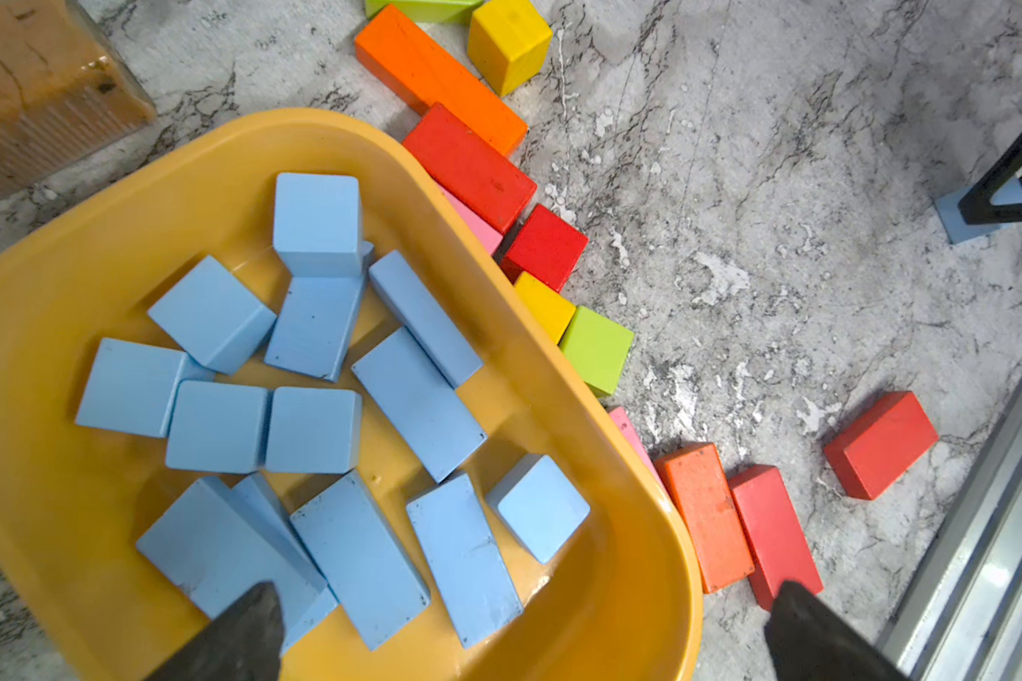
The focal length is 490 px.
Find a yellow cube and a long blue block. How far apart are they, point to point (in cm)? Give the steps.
Yellow cube: at (509, 37), depth ~ 23.4 cm
Long blue block: at (425, 411), depth ~ 20.8 cm
Difference across the image ~ 16.6 cm
Depth difference = 23.4 - 20.8 = 2.6 cm
Straight-line distance = sqrt(difference across the image**2 + depth difference**2) = sqrt(16.6**2 + 2.6**2) = 16.8 cm
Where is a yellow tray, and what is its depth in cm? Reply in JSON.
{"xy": [577, 679], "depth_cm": 19.7}
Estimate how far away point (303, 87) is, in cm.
23.8
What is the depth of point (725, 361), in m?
0.27
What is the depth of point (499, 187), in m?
0.22
